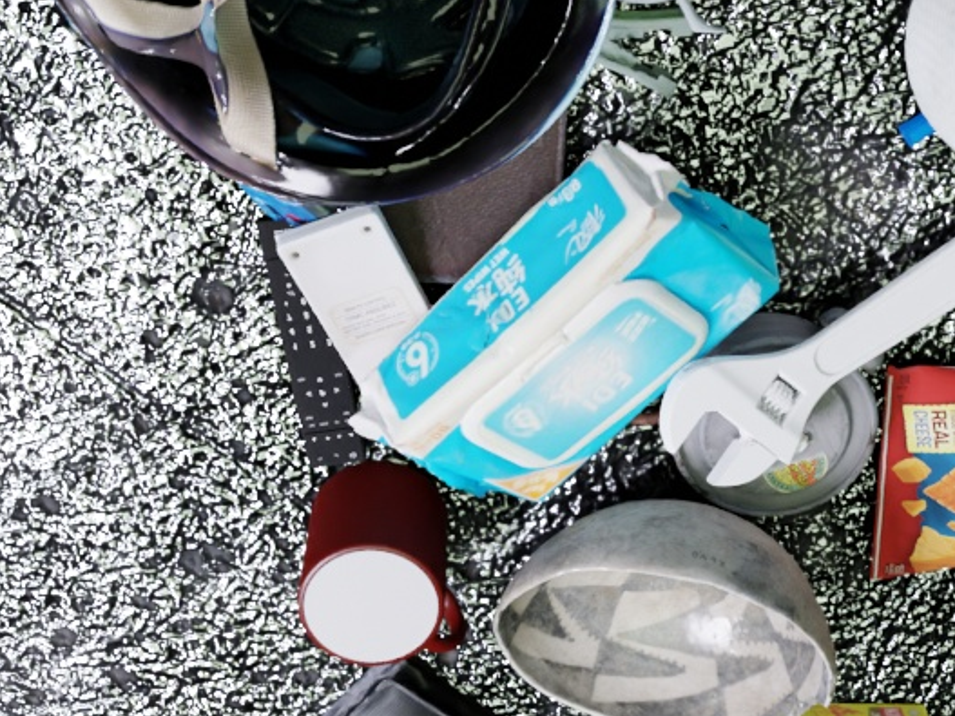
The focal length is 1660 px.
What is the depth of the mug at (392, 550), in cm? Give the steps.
Edges: (379, 460), (379, 665)
Real size parallel to the image plane ≈ 10.6 cm
Size in the image = 665 - 460 = 205 px
Depth = focal length × real size / size in the image = 1660 × 10.6 / 205 = 85.8 cm
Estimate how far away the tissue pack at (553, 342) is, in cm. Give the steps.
Edges: (425, 470), (713, 196)
Real size parallel to the image plane ≈ 19.1 cm
Size in the image = √((713 - 425)² + (470 - 196)²) = 398 px
Depth = focal length × real size / size in the image = 1660 × 19.1 / 398 = 79.7 cm
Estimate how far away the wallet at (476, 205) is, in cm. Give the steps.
Edges: (385, 218), (565, 126)
Real size parallel to the image plane ≈ 9.7 cm
Size in the image = √((565 - 385)² + (218 - 126)²) = 202 px
Depth = focal length × real size / size in the image = 1660 × 9.7 / 202 = 79.7 cm
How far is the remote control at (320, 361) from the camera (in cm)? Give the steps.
Edges: (281, 223), (333, 472)
Real size parallel to the image plane ≈ 12.9 cm
Size in the image = √((333 - 281)² + (472 - 223)²) = 254 px
Depth = focal length × real size / size in the image = 1660 × 12.9 / 254 = 84.3 cm
